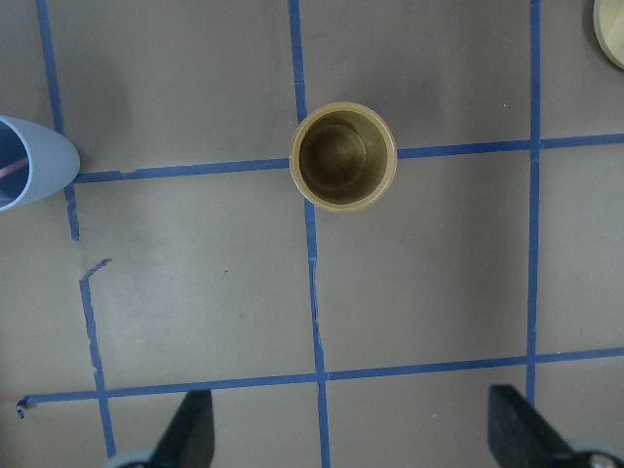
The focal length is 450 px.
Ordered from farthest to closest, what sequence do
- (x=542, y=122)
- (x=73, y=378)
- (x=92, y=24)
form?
1. (x=73, y=378)
2. (x=542, y=122)
3. (x=92, y=24)

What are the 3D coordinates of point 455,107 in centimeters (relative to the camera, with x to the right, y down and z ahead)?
(14.1, -12.6, 46.1)

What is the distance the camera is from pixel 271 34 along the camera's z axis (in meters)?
0.44

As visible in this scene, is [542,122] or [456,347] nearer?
[542,122]

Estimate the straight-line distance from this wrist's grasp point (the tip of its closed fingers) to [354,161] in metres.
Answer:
0.33

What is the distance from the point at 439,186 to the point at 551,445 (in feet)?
1.26

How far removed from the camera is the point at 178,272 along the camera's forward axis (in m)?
0.48

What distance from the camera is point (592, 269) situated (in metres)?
0.49

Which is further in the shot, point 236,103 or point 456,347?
point 456,347

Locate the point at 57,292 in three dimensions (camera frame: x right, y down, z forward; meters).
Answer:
(-0.279, 0.065, 0.481)

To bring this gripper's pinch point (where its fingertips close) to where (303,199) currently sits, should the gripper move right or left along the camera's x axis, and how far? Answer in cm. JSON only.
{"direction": "left", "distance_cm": 2.6}

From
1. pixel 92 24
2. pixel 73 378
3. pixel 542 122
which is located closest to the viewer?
pixel 92 24

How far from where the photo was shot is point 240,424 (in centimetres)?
51.4

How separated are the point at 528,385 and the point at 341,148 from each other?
346 millimetres

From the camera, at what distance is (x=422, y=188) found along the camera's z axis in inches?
18.68

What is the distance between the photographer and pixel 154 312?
0.49 m

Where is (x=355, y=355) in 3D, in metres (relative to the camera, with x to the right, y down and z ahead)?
(0.042, 0.139, 0.504)

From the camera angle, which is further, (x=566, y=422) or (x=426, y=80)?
(x=566, y=422)

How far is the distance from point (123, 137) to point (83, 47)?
0.307ft

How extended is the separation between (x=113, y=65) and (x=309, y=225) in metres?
0.25

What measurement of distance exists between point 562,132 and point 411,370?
0.30m

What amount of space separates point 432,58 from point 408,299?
254 mm

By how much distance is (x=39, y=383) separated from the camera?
49.8cm

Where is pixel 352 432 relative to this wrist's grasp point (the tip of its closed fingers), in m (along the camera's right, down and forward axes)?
(0.029, 0.173, 0.360)

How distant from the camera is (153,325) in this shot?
0.49m

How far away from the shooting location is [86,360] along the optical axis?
0.49 metres

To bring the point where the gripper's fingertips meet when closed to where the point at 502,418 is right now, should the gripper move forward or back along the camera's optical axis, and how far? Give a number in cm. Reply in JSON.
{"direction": "back", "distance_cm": 2.5}
